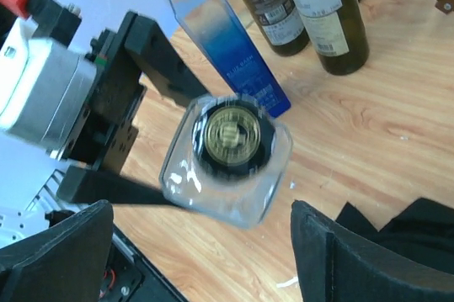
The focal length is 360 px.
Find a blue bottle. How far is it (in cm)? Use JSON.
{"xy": [205, 15], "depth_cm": 41.8}
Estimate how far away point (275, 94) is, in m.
0.55
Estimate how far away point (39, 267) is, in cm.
8.6
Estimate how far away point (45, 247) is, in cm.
9.2
